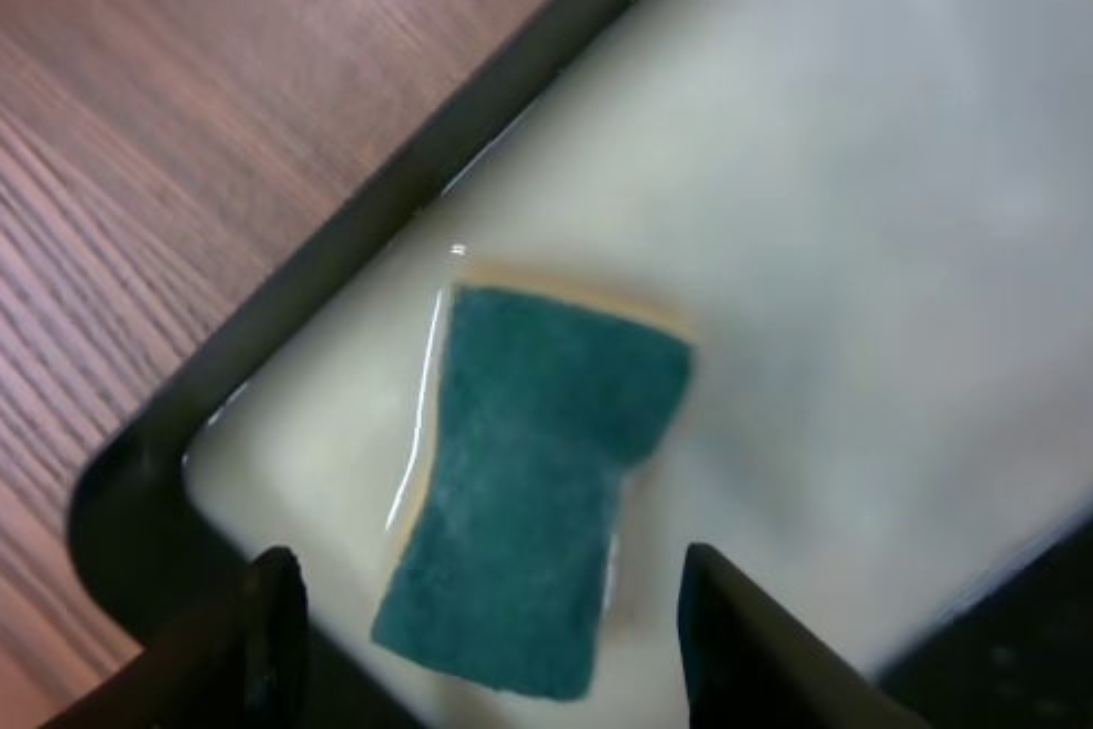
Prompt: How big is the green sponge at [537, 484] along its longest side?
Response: about 10 centimeters

